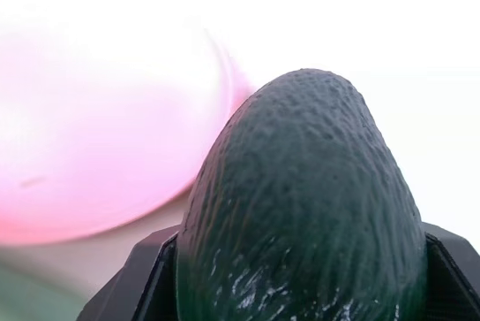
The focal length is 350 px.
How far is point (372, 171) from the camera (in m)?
0.07
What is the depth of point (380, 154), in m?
0.07
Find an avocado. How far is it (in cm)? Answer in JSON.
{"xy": [302, 264], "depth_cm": 5.8}
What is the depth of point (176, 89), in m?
0.22
